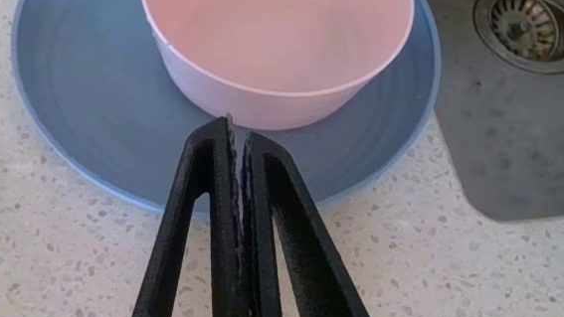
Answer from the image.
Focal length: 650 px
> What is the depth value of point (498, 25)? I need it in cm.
Around 68.9 cm.
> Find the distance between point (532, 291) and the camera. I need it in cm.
Close to 29.7 cm.
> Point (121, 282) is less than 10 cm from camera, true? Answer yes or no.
no
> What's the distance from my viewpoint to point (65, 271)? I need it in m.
Roughly 0.265 m.
